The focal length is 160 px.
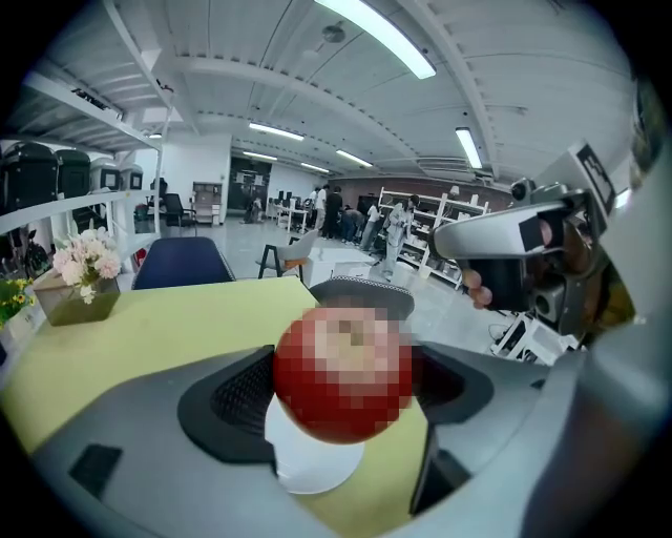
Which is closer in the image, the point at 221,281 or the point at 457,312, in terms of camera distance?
the point at 221,281

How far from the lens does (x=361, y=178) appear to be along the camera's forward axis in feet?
17.257

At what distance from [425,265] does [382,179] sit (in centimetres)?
314.0

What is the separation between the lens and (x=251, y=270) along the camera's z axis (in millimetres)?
2173

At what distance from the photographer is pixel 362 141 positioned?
3313 mm

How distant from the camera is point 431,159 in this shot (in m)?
3.035

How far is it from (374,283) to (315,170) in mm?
5968

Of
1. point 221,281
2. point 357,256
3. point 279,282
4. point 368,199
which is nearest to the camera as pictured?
point 279,282

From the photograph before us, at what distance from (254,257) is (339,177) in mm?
4682

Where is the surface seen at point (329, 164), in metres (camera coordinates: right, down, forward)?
(-0.338, -3.743, 5.119)

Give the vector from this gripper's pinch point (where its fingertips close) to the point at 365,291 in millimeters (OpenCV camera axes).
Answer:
(81, 23, 395)

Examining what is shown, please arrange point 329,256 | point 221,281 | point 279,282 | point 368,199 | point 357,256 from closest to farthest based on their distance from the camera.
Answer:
point 279,282, point 221,281, point 329,256, point 357,256, point 368,199

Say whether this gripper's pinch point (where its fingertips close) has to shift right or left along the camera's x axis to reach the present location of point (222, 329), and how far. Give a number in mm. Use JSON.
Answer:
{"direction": "left", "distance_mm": 248}

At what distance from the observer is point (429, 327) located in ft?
6.148

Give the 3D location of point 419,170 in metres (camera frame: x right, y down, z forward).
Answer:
(2.340, -2.819, 3.874)

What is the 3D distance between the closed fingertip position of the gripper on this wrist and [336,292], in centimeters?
41.6

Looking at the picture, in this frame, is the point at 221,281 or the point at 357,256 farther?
the point at 357,256

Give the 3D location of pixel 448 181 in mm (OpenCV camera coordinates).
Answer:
(2865, -2259, 3327)

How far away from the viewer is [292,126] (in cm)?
304.1

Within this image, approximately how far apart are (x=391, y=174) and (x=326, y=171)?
7.498 feet

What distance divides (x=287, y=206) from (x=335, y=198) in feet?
5.165

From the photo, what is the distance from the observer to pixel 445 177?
328.3cm

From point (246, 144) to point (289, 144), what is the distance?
1.637 metres

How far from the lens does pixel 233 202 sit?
16.378 ft

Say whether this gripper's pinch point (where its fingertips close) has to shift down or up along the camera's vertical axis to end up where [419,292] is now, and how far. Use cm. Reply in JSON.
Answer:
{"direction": "down", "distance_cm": 40.8}

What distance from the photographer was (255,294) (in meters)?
0.405

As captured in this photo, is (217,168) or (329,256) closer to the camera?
(329,256)
